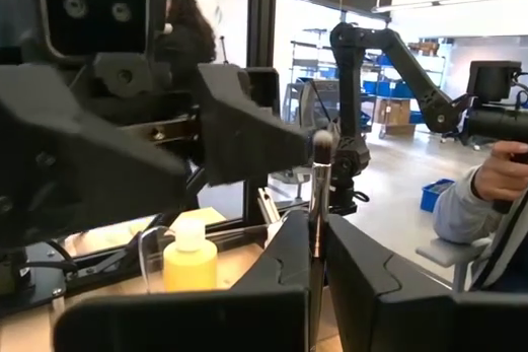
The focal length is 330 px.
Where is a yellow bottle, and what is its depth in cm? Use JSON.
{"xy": [192, 252], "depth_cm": 30.4}
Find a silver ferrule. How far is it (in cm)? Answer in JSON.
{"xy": [319, 204], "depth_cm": 9.9}
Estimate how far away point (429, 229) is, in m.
2.625
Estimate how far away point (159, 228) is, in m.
0.430
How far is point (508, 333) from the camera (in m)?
0.036
